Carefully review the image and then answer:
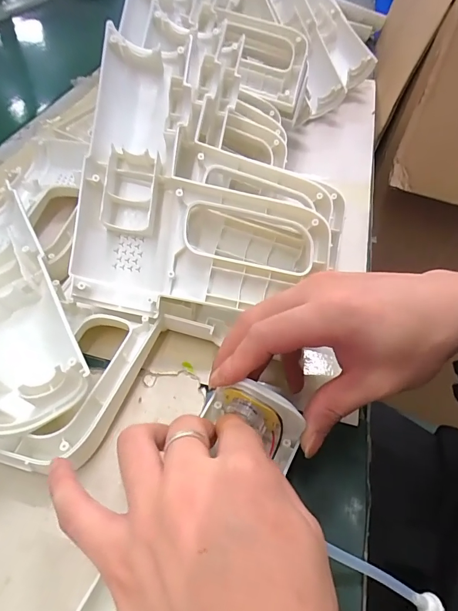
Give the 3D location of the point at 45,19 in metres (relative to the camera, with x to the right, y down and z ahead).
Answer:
(-0.706, -1.099, 1.494)

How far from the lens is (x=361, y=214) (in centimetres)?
42.8

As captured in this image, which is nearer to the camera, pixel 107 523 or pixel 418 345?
pixel 107 523

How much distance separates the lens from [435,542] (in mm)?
300

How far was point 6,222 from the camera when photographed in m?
0.325

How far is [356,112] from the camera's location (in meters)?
0.601

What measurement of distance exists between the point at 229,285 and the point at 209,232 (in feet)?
0.168

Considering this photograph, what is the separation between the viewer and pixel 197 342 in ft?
0.991

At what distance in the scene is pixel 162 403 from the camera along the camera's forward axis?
27.4 centimetres

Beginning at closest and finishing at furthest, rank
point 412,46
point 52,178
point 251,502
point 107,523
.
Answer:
point 251,502, point 107,523, point 52,178, point 412,46

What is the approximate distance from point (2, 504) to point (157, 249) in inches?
7.59

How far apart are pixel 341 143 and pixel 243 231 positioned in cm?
30.5

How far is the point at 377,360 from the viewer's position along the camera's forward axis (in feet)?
0.661

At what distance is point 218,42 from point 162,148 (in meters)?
0.112

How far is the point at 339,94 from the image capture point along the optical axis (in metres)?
0.550

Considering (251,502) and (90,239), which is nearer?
(251,502)

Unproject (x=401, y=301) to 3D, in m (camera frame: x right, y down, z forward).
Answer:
(0.090, -0.002, 0.202)

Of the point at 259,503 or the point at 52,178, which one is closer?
the point at 259,503

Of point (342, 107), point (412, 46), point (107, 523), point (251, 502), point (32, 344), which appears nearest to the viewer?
point (251, 502)

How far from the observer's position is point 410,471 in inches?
13.56

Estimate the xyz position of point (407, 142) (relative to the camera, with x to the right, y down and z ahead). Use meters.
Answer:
(0.228, -0.208, 0.496)

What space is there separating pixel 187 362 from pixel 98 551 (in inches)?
6.03

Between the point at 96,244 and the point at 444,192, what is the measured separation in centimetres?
45.6
